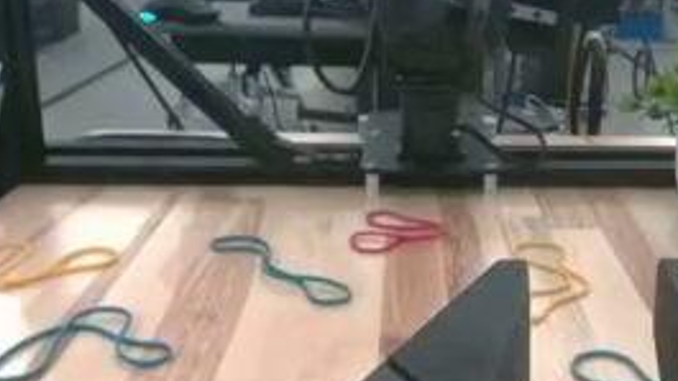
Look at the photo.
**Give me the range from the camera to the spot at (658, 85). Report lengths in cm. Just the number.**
68.6

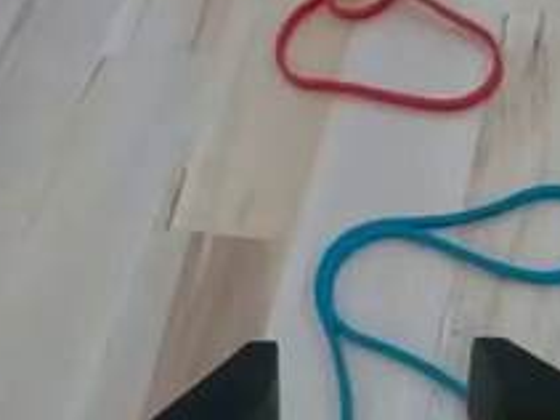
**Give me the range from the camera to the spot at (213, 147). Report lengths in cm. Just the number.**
25.4

